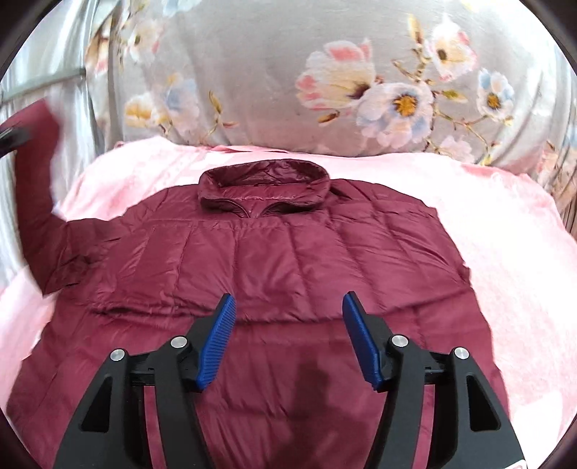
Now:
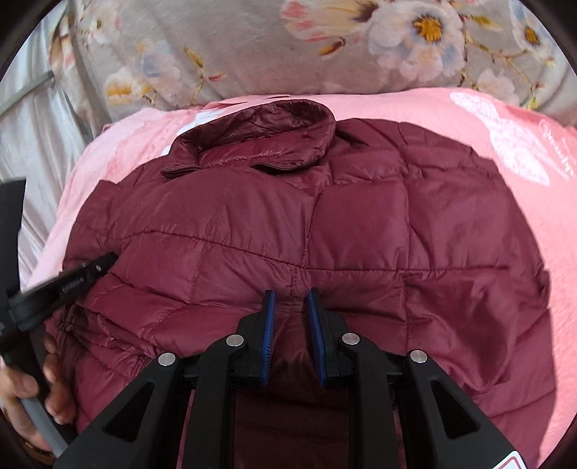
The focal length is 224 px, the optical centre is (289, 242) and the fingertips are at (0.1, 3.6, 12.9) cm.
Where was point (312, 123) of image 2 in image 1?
[312, 179]
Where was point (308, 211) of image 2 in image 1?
[316, 236]
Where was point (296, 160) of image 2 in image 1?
[308, 202]
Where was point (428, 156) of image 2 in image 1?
[389, 206]
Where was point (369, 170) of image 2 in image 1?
[354, 213]
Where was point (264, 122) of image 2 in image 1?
[275, 173]
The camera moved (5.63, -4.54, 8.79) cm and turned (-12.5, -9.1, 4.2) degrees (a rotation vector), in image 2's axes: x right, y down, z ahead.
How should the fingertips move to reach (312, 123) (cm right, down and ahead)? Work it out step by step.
Same point in image 1: (312, 179)
Lens distortion: too large to triangulate
Estimated depth ≈ 25.4 cm
Right of the camera ≈ 2.8 cm
Down from the camera ≈ -15.1 cm
From the fingertips = (right, down, depth) − fingertips = (2.8, -15.1, 25.4) − (0.1, 3.6, 12.9) = (2.7, -18.7, 12.5) cm
Is that point where the fingertips would close? no
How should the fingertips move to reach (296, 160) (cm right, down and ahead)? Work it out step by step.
Same point in image 1: (308, 202)
Lens distortion: small
With the camera's turn undone = (308, 202) rotated by (12.5, 9.1, -4.2) degrees = (342, 144)
Parallax in x = 342 − 296 = 46 px
Pixels from centre = 342 − 289 = 53 px
Depth = (focal length × move right − pixels from centre × move ahead) ÷ parallax = (224 × 5.63 − 53 × 8.79) ÷ 46 = (1261.12 − 465.87) ÷ 46 = 795.25 ÷ 46 = 17.3 cm
Right of the camera ≈ 0.5 cm
Down from the camera ≈ -6.6 cm
From the fingertips = (right, down, depth) − fingertips = (0.5, -6.6, 17.3) − (0.1, 3.6, 12.9) = (0.4, -10.2, 4.4) cm
Is that point where the fingertips would close? no
